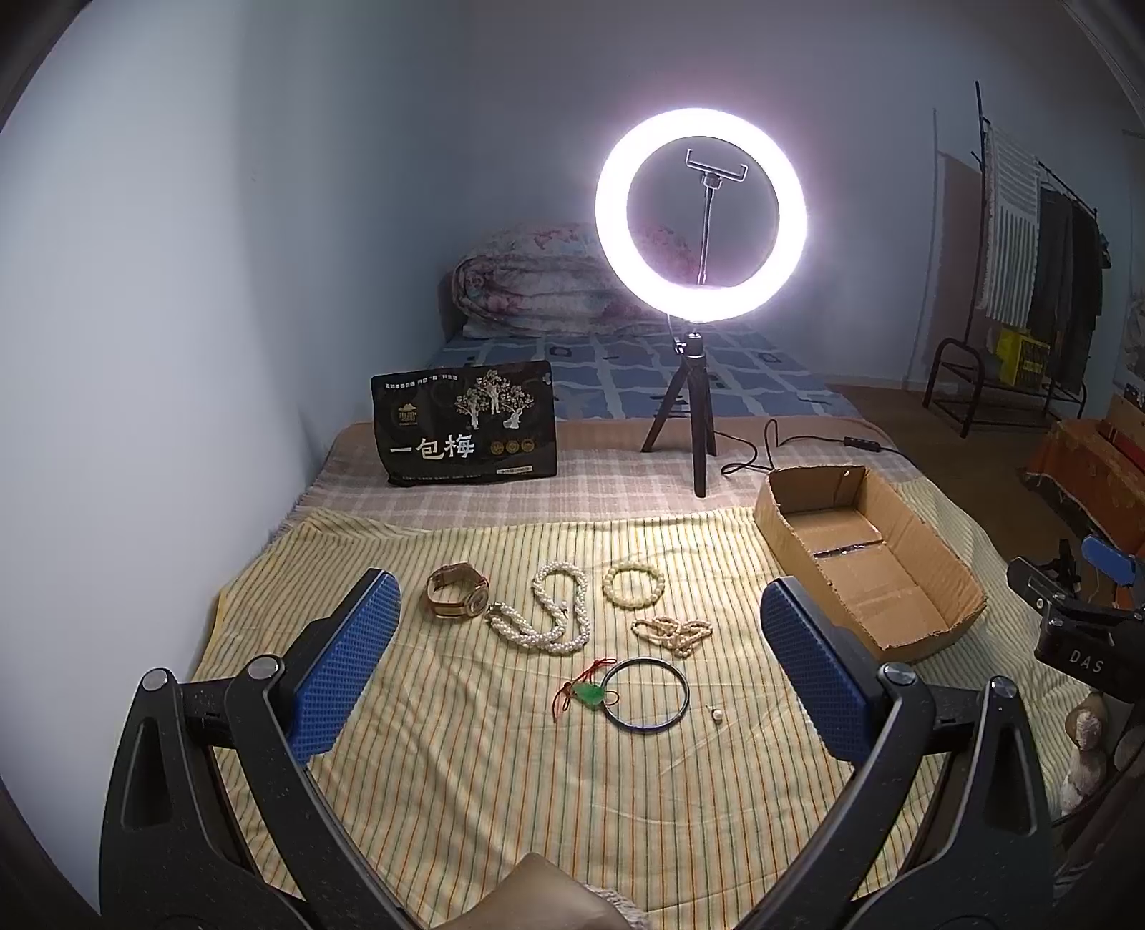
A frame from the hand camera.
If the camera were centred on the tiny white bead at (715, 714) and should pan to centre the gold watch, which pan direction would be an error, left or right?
Right
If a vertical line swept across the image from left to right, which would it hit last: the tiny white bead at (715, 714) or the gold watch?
The tiny white bead
